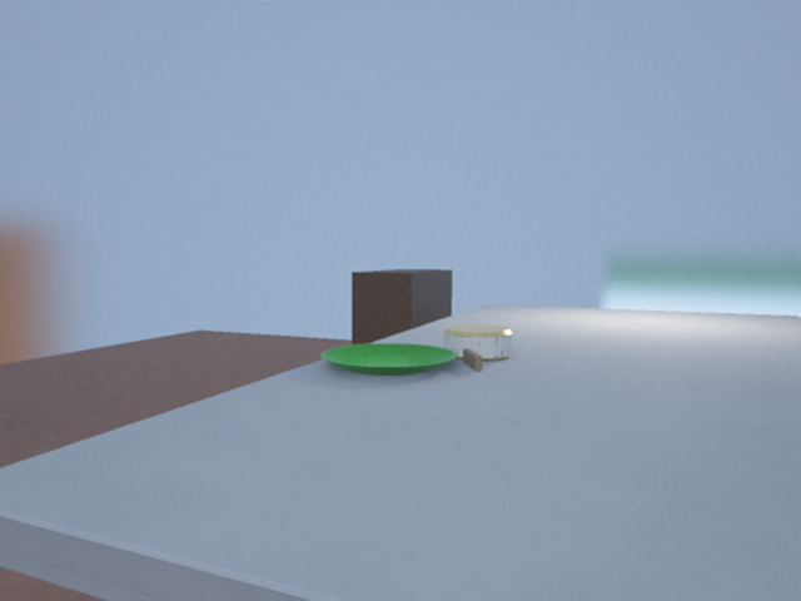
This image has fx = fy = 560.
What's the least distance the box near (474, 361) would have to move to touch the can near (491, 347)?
0.007 m.
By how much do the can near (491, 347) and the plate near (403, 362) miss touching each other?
0.012 m.
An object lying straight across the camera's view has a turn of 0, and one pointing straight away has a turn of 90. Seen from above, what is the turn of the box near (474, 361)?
81 degrees.
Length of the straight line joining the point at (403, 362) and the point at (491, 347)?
0.106 m.
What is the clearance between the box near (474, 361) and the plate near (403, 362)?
0.012 m.
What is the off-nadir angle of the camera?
85 degrees.
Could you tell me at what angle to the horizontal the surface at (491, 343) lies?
90 degrees.
